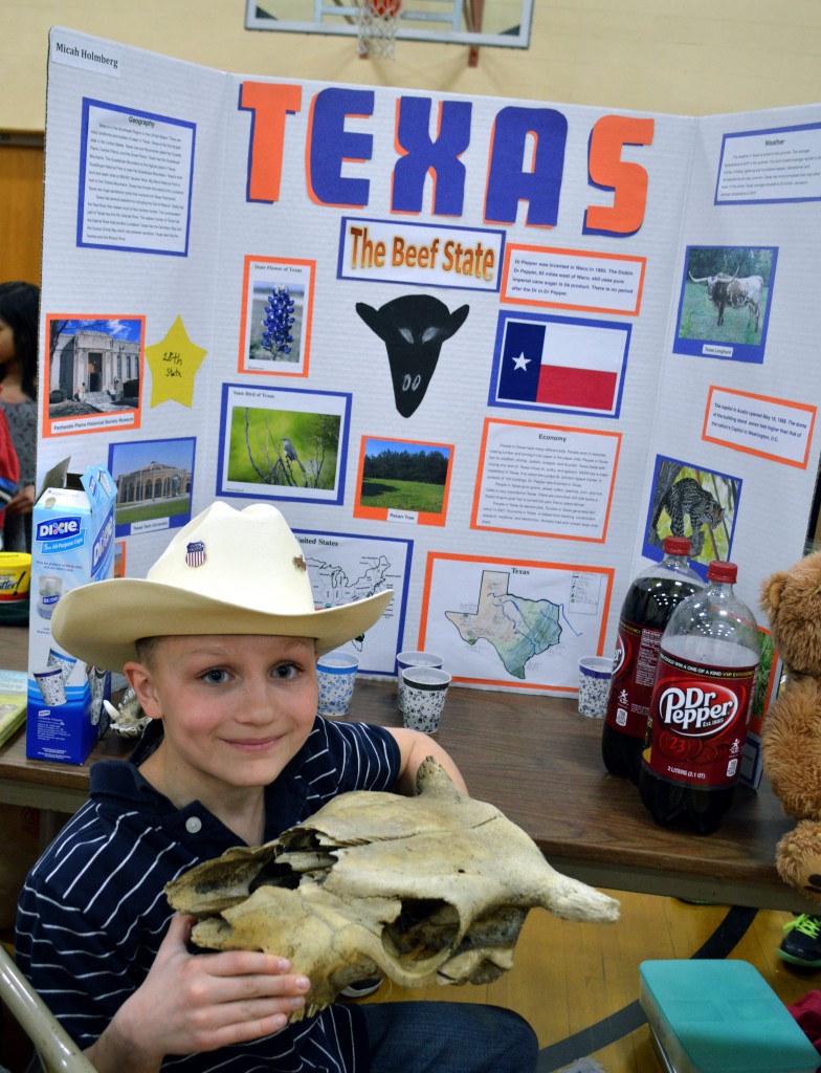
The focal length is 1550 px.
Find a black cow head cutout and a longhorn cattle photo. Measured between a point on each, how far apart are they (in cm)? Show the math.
Black cow head cutout: pixel (412, 342), depth ~ 209.8 cm
Longhorn cattle photo: pixel (726, 296), depth ~ 199.2 cm
Offset across the image ~ 40.7 cm
Depth offset = 209.8 - 199.2 = 10.6 cm
Total distance = sqrt(offset across the image**2 + depth offset**2) = sqrt(40.7**2 + 10.6**2) = 42.1 cm
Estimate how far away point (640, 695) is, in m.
1.91
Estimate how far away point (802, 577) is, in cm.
177.5
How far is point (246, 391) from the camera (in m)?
2.12
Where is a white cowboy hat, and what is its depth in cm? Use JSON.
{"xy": [209, 592], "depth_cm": 155.7}
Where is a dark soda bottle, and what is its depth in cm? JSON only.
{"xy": [701, 706], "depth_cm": 175.5}
